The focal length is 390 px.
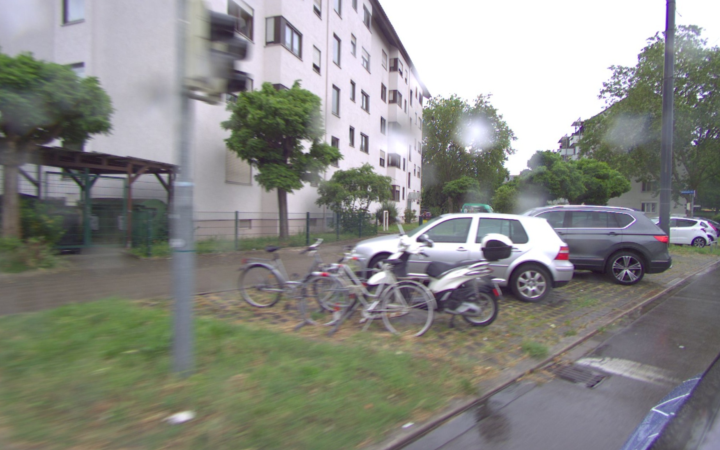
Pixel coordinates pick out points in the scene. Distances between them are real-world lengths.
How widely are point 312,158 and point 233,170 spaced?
13.6 ft

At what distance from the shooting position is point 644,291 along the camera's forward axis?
7715 millimetres

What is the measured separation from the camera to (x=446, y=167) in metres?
60.9

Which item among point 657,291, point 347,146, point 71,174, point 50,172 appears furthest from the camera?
point 347,146

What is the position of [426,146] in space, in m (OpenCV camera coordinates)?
(10.11, -11.44, 58.62)

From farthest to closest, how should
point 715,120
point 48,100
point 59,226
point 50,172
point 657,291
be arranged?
point 715,120 > point 50,172 > point 59,226 > point 657,291 > point 48,100

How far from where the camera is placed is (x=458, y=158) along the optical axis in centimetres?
6563

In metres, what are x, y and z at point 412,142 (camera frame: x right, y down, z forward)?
(5.47, -8.34, 40.53)

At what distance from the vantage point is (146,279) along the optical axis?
680 centimetres

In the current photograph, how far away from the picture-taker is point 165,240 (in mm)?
11493

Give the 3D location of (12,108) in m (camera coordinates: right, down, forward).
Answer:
(-6.33, -2.04, 6.91)

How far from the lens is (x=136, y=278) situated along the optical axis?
6.82 meters

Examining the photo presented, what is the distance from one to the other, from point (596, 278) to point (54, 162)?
1308cm

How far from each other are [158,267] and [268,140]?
5394mm

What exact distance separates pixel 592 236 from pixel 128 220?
11.6 meters

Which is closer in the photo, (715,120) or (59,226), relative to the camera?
(59,226)

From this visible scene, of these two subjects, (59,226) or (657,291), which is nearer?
(657,291)

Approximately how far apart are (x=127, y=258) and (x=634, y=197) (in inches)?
2327

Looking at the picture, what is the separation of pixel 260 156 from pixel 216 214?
333cm

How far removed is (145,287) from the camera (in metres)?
6.14

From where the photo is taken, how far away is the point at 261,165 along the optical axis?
1220 centimetres

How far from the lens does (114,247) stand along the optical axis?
11.4 m

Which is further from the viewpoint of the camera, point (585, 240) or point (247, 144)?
point (247, 144)
